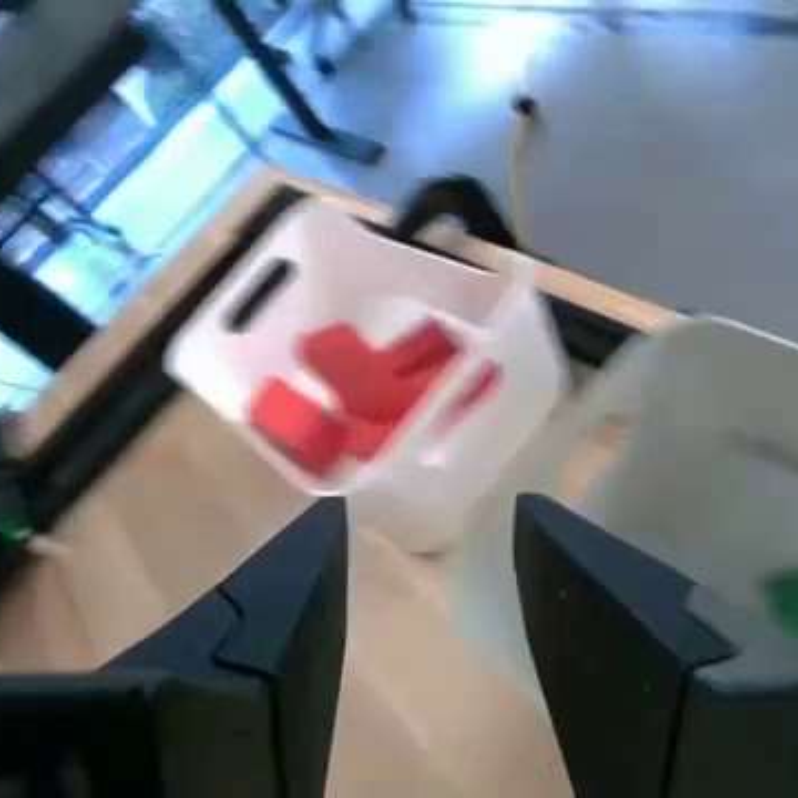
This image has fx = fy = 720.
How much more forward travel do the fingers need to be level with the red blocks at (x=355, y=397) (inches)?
To be level with the red blocks at (x=355, y=397), the gripper must still advance 10.2 in.
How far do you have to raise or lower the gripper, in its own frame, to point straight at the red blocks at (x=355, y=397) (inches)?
In the end effector's frame, the vertical correction needed to align with the red blocks at (x=355, y=397) is 3.0 in down.
